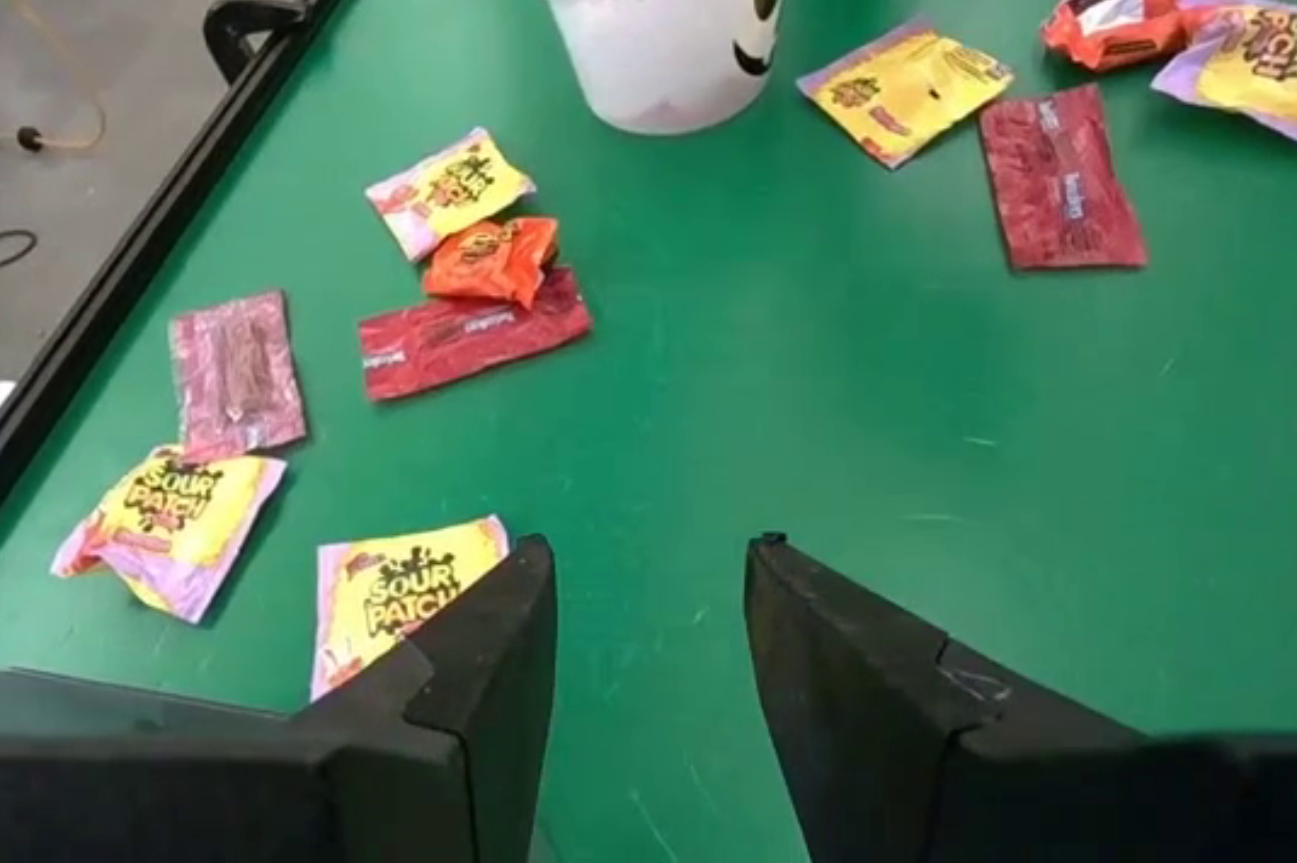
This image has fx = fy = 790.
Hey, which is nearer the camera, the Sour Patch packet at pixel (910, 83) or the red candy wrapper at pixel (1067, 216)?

the red candy wrapper

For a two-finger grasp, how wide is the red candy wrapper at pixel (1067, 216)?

~53 millimetres

